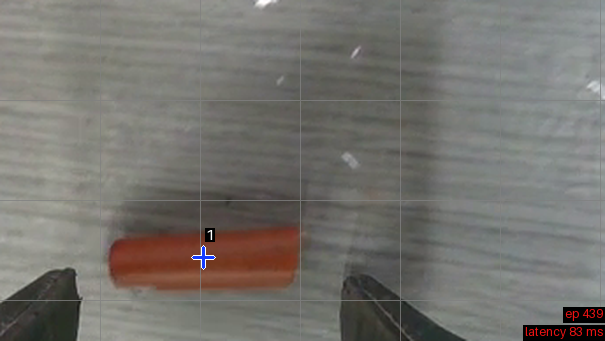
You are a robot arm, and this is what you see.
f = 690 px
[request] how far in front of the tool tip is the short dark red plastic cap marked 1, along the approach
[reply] 0.2 inches
